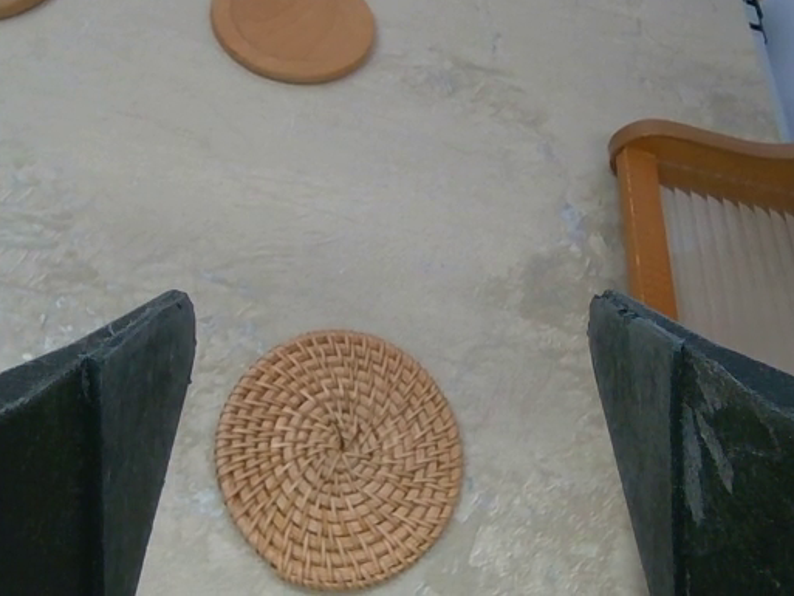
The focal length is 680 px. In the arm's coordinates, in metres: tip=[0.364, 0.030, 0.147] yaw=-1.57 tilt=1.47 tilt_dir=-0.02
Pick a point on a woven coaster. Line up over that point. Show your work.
Woven coaster: pixel (338, 429)
Going straight down, the gripper lands at: (319, 456)
Offset right in the picture ≈ 0.007 m
Offset up in the picture ≈ 0.011 m
Picture right, in the arm's axes = (cos(yaw), sin(yaw)) = (cos(-1.57), sin(-1.57)) = (0.001, -1.000)
Picture up, in the arm's axes = (-sin(yaw), cos(yaw)) = (1.000, 0.001)
Move = offset right · picture right + offset up · picture up = 0.007 · (0.001, -1.000) + 0.011 · (1.000, 0.001) = (0.011, -0.007) m
Target = tip + move = (0.364, 0.030) + (0.011, -0.007) = (0.375, 0.023) m
Length of the move = √(0.011² + (-0.007)²) = 0.013 m
Lined up to begin with (within 0.02 m)? 0.013 < 0.02, so yes
